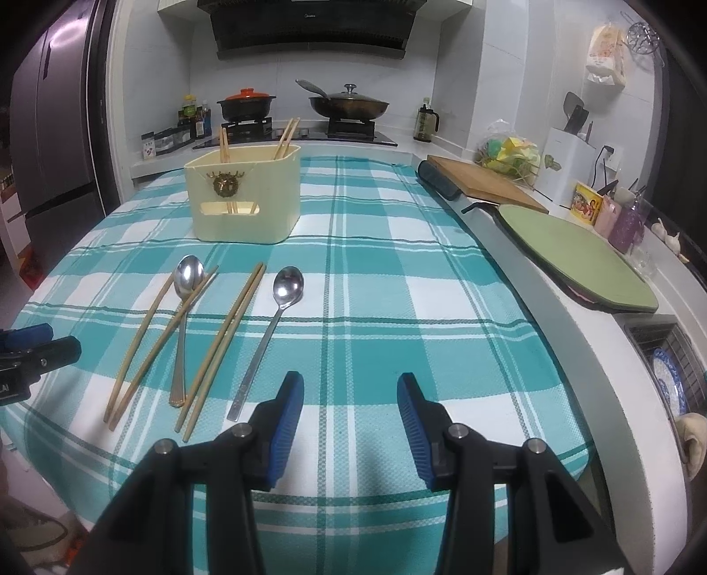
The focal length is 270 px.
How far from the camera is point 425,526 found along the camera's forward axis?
0.131 metres

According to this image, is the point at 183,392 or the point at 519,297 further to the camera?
the point at 519,297

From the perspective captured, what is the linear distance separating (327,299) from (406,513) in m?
0.221

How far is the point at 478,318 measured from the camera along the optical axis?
0.942 feet

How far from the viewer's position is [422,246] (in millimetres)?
397

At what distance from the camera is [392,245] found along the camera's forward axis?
391mm

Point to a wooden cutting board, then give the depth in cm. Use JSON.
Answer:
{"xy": [491, 182], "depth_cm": 51.0}

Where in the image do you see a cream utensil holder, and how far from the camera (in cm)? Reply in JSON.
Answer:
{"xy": [245, 199], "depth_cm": 32.2}

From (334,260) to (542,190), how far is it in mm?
773

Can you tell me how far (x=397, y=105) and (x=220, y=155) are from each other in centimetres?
110.8

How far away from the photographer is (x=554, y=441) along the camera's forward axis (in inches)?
6.72

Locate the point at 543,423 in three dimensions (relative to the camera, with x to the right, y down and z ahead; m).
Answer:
(0.180, 0.109, 0.186)

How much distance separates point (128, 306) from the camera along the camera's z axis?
256mm

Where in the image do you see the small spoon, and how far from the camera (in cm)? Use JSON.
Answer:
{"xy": [288, 285], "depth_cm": 27.9}

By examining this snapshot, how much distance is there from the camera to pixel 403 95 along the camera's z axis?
1.020 m

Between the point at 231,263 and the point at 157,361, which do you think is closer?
the point at 157,361

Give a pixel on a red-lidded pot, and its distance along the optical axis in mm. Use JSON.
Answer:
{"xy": [248, 104], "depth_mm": 771}

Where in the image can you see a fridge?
(53, 146)

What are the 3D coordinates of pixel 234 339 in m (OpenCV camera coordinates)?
(-0.109, 0.032, 0.242)

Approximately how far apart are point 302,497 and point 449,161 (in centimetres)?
76.6

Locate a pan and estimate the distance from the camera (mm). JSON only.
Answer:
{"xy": [349, 104], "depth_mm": 771}

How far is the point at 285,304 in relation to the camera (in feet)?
0.923

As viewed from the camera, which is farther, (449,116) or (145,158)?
(449,116)
